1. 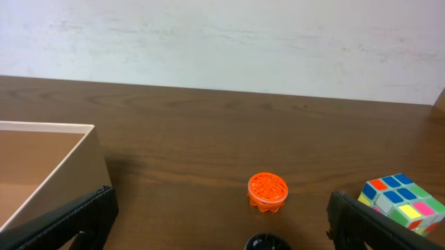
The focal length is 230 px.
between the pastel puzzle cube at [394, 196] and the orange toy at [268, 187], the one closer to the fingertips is the orange toy.
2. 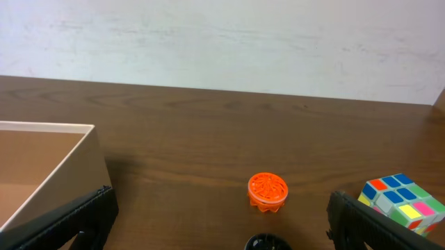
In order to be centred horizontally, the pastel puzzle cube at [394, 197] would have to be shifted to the left.
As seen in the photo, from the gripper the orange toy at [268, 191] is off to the right.
